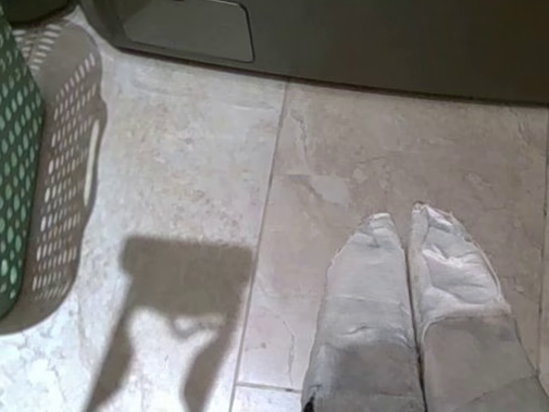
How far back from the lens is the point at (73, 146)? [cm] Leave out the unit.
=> 88.1
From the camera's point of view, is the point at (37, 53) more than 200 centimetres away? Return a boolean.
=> False
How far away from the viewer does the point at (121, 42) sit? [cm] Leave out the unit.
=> 89.3
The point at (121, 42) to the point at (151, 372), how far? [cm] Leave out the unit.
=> 40.2
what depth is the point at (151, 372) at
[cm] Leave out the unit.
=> 77.0
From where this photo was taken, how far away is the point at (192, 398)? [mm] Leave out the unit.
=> 755
